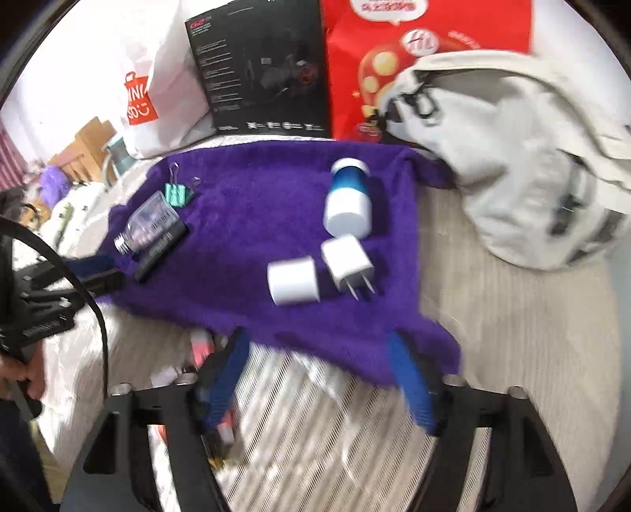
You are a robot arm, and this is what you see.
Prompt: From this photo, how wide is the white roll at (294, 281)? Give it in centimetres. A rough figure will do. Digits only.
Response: 3

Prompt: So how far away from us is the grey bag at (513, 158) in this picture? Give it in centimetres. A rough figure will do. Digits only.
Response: 12

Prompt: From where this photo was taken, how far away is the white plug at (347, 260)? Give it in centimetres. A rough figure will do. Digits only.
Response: 17

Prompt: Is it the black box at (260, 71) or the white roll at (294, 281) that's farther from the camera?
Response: black box

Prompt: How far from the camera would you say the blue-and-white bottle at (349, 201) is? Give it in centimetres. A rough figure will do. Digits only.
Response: 18

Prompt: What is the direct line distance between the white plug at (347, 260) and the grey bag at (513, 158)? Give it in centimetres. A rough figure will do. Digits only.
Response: 15

